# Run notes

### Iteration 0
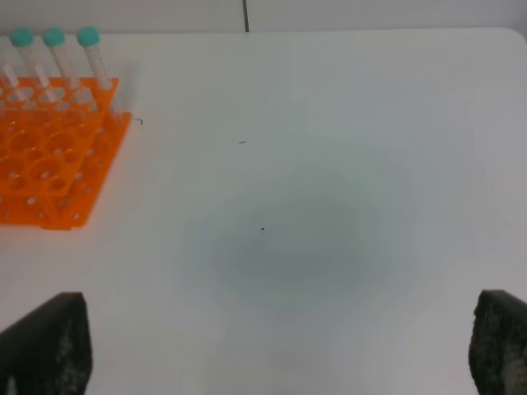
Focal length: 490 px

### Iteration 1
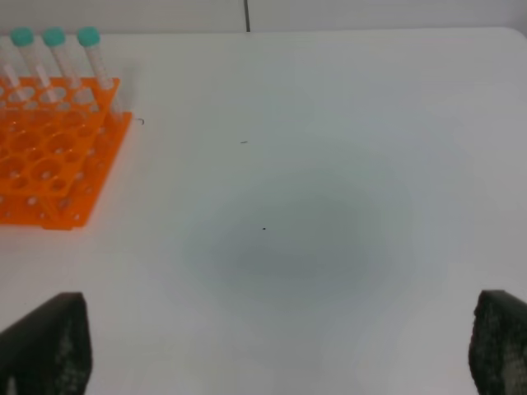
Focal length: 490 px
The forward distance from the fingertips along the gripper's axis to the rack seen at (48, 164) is 36 cm.
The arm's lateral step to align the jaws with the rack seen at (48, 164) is 21 cm to the left.
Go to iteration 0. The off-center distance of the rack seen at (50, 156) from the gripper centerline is 21 cm to the left.
